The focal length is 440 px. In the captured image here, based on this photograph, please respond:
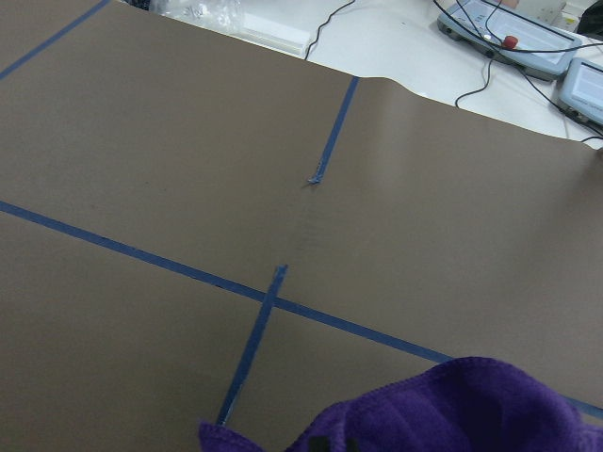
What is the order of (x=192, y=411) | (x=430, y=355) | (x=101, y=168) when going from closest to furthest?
(x=192, y=411) → (x=430, y=355) → (x=101, y=168)

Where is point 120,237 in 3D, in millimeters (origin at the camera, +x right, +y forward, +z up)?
(-172, 416, -9)

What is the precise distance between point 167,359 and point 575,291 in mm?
414

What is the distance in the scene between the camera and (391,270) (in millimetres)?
442

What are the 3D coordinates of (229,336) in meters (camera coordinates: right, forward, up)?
(-0.062, 0.372, -0.092)

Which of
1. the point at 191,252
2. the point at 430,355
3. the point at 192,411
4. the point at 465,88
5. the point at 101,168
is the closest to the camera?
the point at 192,411

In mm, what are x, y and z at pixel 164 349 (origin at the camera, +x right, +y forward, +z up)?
(-112, 357, -99)

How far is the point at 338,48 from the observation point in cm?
89.6

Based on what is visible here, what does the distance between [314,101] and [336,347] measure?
1.153ft

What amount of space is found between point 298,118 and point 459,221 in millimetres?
239

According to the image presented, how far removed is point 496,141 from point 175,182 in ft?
1.415

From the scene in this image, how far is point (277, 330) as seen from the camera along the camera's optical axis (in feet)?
1.256

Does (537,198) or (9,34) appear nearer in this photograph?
(537,198)

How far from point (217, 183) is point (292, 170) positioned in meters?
0.089

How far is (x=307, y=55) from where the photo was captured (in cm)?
86.1

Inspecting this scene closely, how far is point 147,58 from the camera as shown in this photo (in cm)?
59.7

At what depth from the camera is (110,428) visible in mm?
315

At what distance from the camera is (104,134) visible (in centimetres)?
49.6

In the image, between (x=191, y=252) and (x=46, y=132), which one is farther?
(x=46, y=132)

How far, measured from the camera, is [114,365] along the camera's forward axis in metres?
0.343

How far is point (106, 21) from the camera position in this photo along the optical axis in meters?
0.637

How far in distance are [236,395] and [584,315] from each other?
14.04 inches

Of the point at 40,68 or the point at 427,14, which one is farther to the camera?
the point at 427,14
